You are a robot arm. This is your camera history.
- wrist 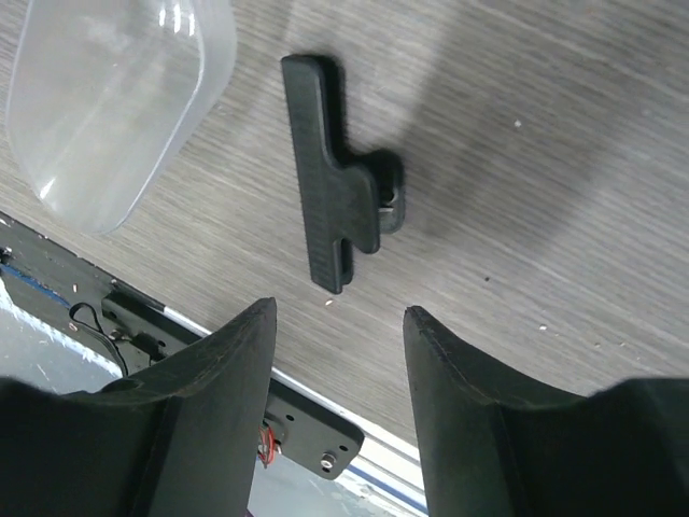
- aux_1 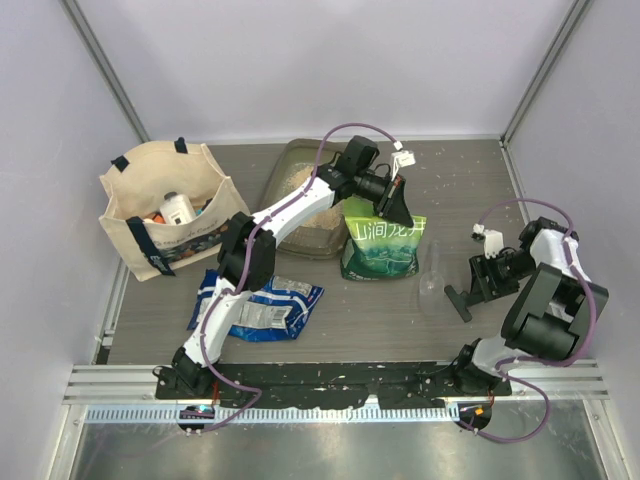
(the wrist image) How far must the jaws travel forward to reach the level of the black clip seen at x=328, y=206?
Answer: 41mm
